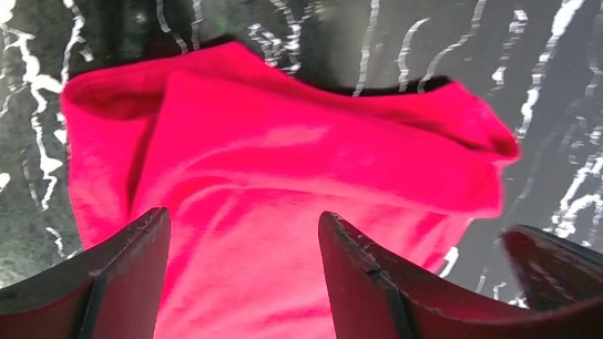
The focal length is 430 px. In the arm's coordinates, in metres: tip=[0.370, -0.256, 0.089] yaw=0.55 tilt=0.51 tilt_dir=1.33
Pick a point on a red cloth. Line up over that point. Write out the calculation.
Red cloth: at (207, 135)
Spot straight below the gripper: (207, 160)
Gap right in the image ≈ 0.000 m
Gap up in the image ≈ 0.010 m
Image right, in the arm's axes = (cos(yaw), sin(yaw)) = (cos(0.55), sin(0.55)) = (0.853, 0.523)
Image up, in the arm's axes = (-sin(yaw), cos(yaw)) = (-0.523, 0.853)
Move = gap right × image right + gap up × image up = 0.000 × (0.853, 0.523) + 0.010 × (-0.523, 0.853) = (-0.005, 0.009) m
Target = tip + move = (0.370, -0.256) + (-0.005, 0.009) = (0.365, -0.247) m
Length of the move = √((-0.005)² + 0.009²) = 0.010 m
Lined up before the move (within 0.02 m)? 0.010 < 0.02, so yes
